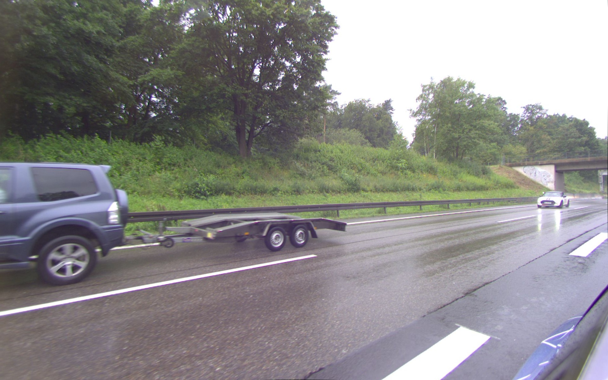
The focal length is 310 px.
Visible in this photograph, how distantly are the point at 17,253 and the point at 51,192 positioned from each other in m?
0.93

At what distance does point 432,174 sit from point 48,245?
99.8 feet

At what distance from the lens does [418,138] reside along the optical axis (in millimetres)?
39838

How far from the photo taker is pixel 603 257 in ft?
22.1

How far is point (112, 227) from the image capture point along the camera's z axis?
545 centimetres

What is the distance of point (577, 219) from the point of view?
15183 mm

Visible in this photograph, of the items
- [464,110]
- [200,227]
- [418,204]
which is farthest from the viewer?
[464,110]

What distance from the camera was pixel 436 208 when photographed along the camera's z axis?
2122cm

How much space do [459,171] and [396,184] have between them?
16.5 metres

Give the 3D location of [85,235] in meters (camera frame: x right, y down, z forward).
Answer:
(-3.57, 0.79, 5.22)

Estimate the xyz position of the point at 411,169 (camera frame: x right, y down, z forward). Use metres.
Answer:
(10.81, -1.59, 30.46)

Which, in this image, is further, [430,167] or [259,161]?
[430,167]

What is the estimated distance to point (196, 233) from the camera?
24.5ft

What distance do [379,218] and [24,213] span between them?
43.3ft

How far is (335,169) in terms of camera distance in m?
24.3

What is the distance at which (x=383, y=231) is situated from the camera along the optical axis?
36.0 feet

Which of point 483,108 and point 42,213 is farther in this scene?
point 483,108

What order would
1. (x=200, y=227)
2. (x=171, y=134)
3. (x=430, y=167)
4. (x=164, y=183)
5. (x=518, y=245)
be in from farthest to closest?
(x=430, y=167) > (x=171, y=134) > (x=164, y=183) > (x=518, y=245) > (x=200, y=227)

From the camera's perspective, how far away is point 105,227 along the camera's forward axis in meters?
5.35

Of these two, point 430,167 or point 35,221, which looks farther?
point 430,167

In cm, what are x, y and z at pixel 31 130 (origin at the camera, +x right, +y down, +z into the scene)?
(-1669, -333, 1952)

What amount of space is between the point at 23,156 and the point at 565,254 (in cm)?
1872

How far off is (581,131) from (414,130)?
2404 inches
